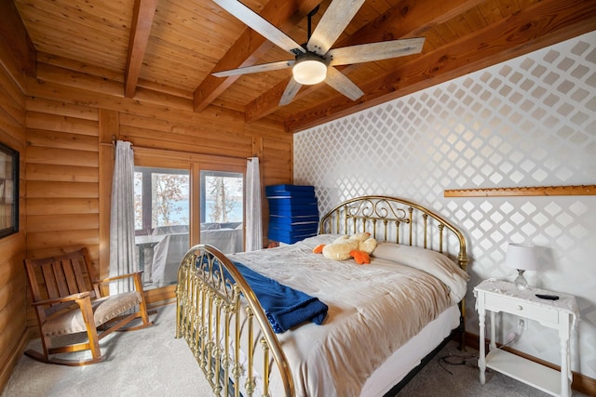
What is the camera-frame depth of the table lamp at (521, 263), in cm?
189.6
